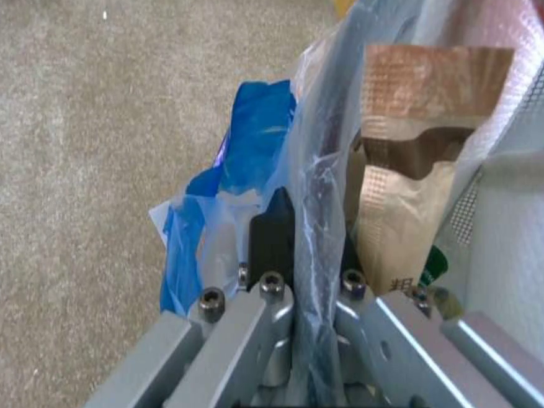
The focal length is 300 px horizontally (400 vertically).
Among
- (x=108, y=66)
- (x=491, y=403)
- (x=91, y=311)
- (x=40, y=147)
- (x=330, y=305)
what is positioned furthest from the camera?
(x=108, y=66)

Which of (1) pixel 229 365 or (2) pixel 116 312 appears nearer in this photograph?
(1) pixel 229 365

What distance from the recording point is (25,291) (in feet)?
1.022

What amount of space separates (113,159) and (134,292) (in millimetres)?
137

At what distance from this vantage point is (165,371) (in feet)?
0.236

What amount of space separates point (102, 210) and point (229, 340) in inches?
13.75

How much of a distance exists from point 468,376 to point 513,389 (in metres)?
0.011

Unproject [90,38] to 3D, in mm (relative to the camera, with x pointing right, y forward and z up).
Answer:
(-272, 444, 186)

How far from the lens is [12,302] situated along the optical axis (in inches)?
12.00

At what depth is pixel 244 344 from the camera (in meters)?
0.076

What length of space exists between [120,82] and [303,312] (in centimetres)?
43.3

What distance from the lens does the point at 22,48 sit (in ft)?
1.336

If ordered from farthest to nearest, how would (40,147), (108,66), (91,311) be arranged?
(108,66)
(40,147)
(91,311)

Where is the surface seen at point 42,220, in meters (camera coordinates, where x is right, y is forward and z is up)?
(-0.267, 0.340, -0.014)

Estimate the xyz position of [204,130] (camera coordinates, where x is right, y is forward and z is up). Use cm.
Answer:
(-10.0, 44.7, 8.2)

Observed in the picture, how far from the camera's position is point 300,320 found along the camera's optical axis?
0.338ft

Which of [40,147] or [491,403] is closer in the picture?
[491,403]

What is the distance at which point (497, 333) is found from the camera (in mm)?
78

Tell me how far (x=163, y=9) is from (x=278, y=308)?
1.723ft

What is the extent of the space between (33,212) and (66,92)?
137mm

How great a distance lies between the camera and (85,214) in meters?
0.356

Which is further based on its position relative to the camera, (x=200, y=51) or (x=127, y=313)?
(x=200, y=51)

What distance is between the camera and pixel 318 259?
0.106 m
